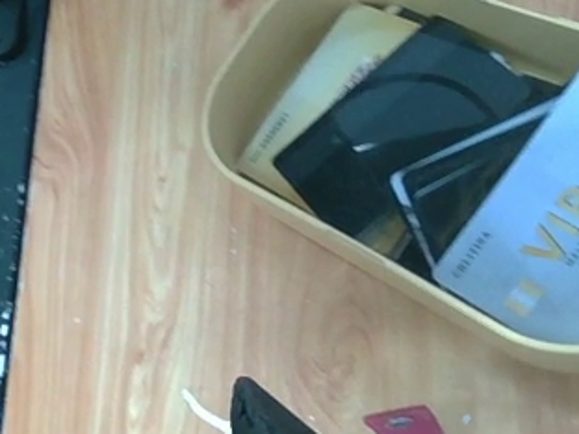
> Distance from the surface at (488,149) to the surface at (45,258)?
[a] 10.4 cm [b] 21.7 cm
[b]
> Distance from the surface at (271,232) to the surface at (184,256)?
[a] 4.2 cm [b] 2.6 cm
[a]
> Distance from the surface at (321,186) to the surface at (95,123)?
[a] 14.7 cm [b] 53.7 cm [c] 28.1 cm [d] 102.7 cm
[a]
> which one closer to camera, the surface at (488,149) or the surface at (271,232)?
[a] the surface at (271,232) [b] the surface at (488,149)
[b]
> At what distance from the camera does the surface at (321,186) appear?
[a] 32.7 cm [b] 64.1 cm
[a]
